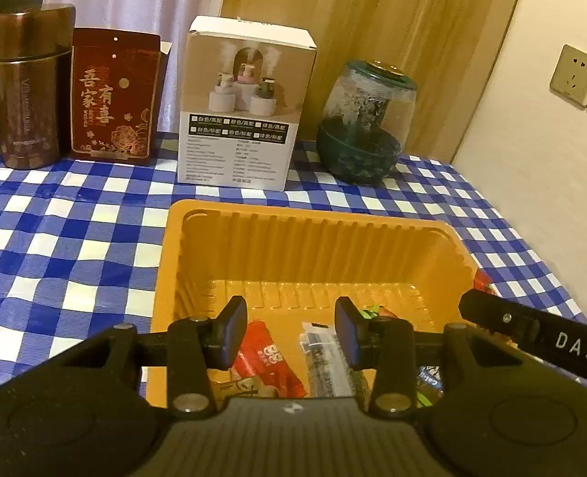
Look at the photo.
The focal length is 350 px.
measured depth of the surface at [366, 140] ... 43.7 centimeters
depth separation the surface at [330, 230] to the surface at [260, 138] ... 7.5 centimeters
the surface at [264, 318] depth (from camera) ... 28.4 centimeters
camera-to-surface at [176, 349] distance ... 8.2 centimeters
